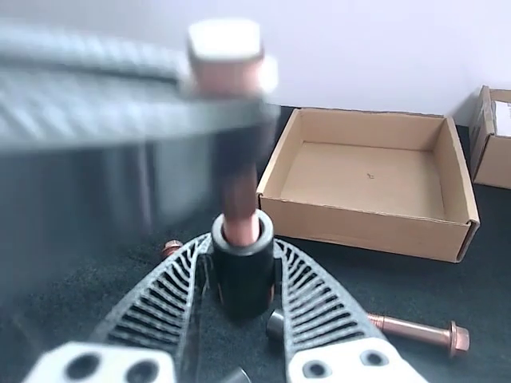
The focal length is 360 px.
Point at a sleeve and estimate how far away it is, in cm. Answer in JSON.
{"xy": [241, 275], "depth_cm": 11.4}
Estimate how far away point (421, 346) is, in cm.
21.9
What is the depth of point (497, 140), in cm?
30.1
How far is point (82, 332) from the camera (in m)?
0.249
